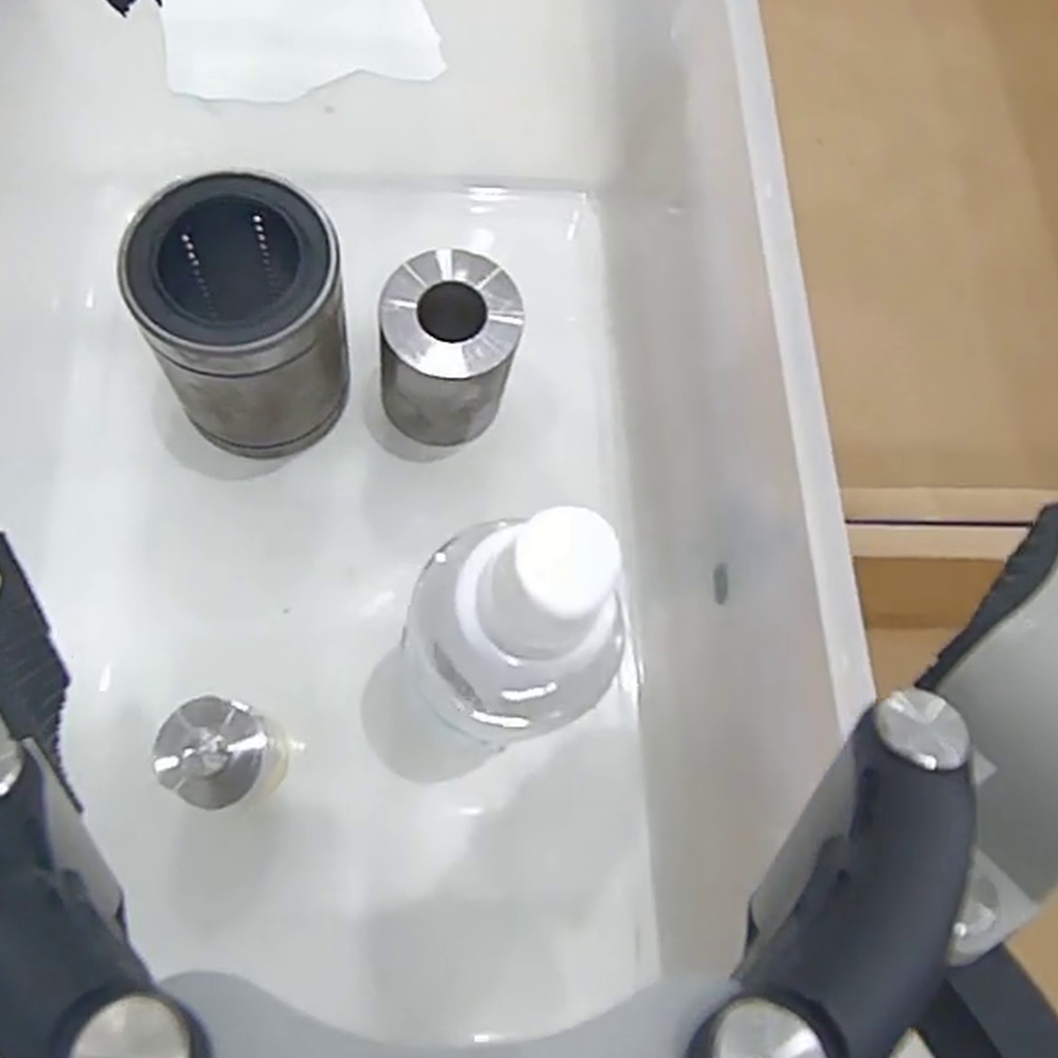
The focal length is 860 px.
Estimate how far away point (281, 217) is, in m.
0.21
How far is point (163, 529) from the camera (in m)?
0.25
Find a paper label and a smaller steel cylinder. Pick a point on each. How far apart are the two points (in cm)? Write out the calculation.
Paper label: at (294, 15), depth ≈ 23.2 cm
Smaller steel cylinder: at (446, 355), depth ≈ 22.2 cm
Gap in the image plane ≈ 10.4 cm
Depth gap = 23.2 − 22.2 = 1.0 cm
Total distance = √(gap in the image plane² + depth gap²) = √(10.4² + 1.0²) = 10.4 cm
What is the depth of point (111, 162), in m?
0.28
